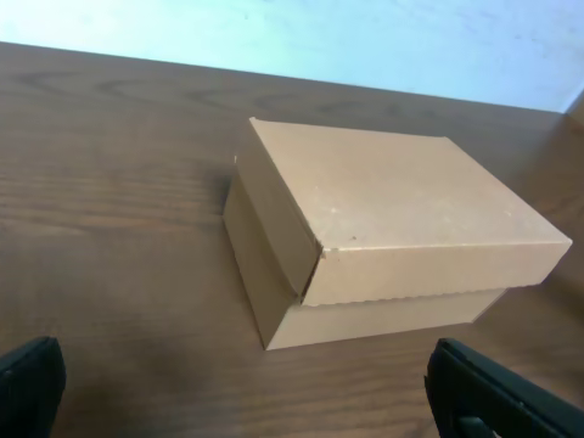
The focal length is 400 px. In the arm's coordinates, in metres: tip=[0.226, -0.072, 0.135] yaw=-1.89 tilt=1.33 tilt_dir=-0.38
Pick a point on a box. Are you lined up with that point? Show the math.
Box: at (387, 239)
Spot straight below the gripper: below the image
Error right in the image ~ 0.092 m
Error up in the image ~ 0.106 m
Image right, in the arm's axes = (cos(yaw), sin(yaw)) = (cos(-1.89), sin(-1.89)) = (-0.314, -0.949)
Image up, in the arm's axes = (-sin(yaw), cos(yaw)) = (0.949, -0.314)
Move = error right * image right + error up * image up = 0.092 * (-0.314, -0.949) + 0.106 * (0.949, -0.314) = (0.072, -0.121) m
Goal = tip + move = (0.226, -0.072) + (0.072, -0.121) = (0.298, -0.193) m
Length of the move = sqrt(0.072**2 + (-0.121)**2) = 0.141 m
Lined up (within 0.02 m)? 0.141 >= 0.02, so no
